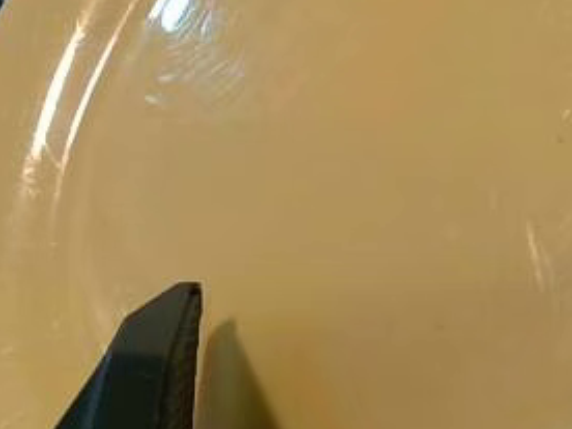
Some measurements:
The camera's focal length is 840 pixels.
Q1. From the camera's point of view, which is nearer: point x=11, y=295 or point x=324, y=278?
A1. Point x=324, y=278.

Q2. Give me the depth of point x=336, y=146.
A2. 12.1 cm.

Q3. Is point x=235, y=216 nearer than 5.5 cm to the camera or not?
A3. No.

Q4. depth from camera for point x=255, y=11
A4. 14.6 cm.

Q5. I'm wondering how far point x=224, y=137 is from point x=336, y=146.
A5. 2.5 cm.

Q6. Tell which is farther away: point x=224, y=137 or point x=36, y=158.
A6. Point x=36, y=158.

